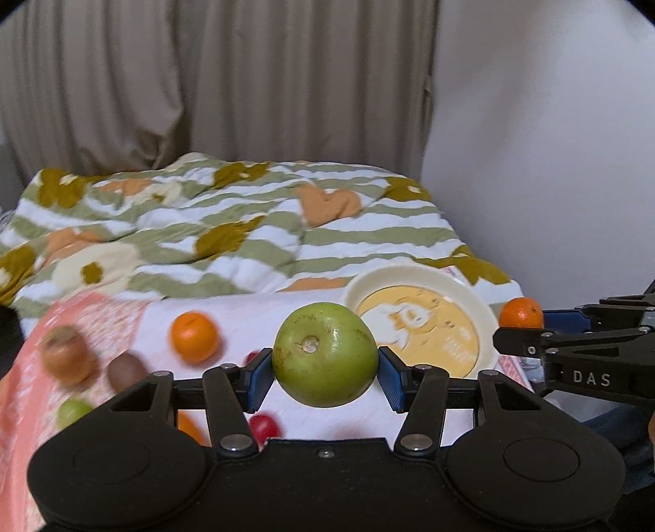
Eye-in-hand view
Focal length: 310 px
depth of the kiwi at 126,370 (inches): 9.9
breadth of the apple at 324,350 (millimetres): 48
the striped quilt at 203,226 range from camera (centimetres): 81.6
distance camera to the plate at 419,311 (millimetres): 388
